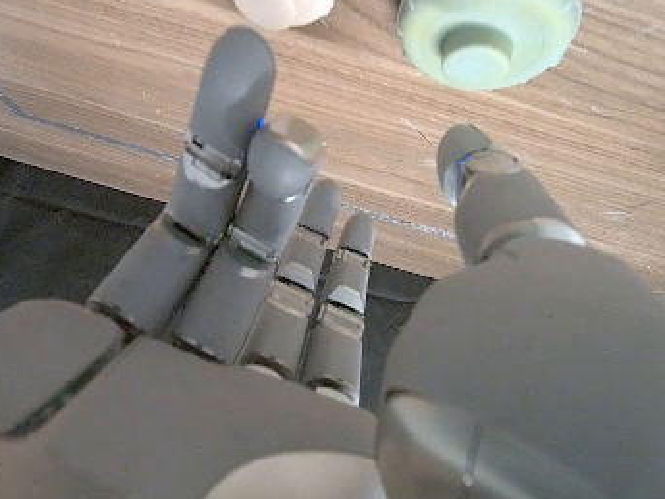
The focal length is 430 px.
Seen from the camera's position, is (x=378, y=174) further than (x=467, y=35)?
Yes

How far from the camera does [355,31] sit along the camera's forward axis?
8.14 inches

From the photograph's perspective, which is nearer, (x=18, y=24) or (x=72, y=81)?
(x=18, y=24)

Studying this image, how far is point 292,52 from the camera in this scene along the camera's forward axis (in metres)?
0.234

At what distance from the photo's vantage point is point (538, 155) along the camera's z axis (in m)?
0.279

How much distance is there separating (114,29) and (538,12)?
0.738ft

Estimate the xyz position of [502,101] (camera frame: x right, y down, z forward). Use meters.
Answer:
(0.087, -0.071, 0.233)

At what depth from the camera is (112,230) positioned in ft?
2.207

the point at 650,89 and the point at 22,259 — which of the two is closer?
the point at 650,89

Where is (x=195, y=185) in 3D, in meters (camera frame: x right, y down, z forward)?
(-0.033, -0.014, 0.100)

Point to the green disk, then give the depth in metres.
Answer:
(488, 2), 0.153 metres

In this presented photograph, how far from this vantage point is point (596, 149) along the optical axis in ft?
0.849

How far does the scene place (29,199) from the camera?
668 mm

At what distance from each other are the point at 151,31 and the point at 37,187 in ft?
1.874

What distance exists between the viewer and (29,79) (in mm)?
348

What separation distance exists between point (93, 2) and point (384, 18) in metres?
0.160

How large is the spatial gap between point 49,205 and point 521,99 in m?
0.710

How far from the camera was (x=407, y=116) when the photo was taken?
10.58 inches
